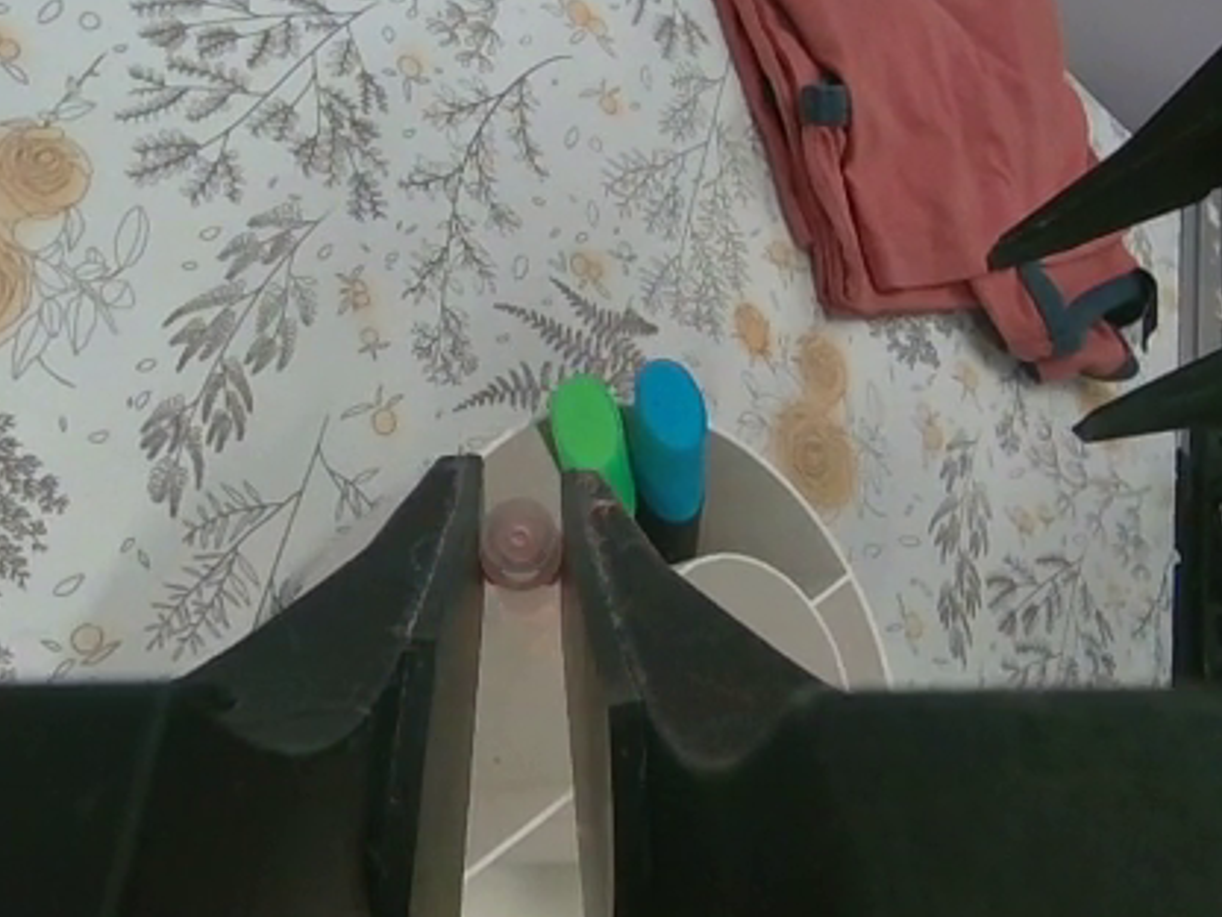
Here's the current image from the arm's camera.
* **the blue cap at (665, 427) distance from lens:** 10in
